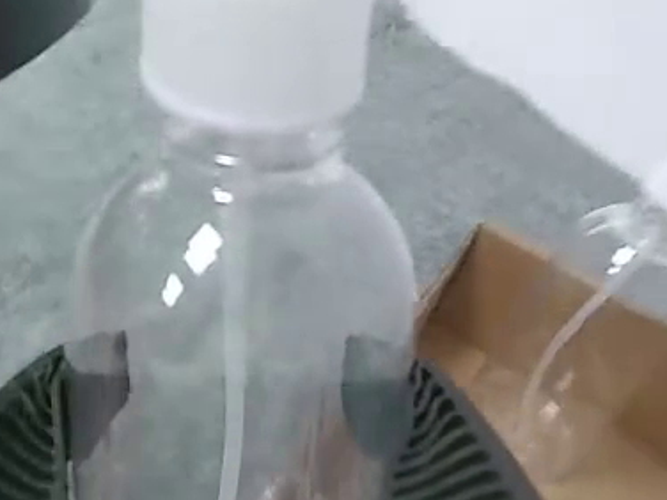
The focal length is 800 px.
From the viewpoint of this photo, the spot at [510, 160] is 0.439 meters away.
The spot at [483, 29] and the spot at [522, 261] differ in depth, and the closer of them is the spot at [522, 261].
Relative to the camera, the spot at [549, 192] sits at a depth of 0.428 meters.
In camera coordinates, the spot at [527, 447] has a depth of 0.289 meters.
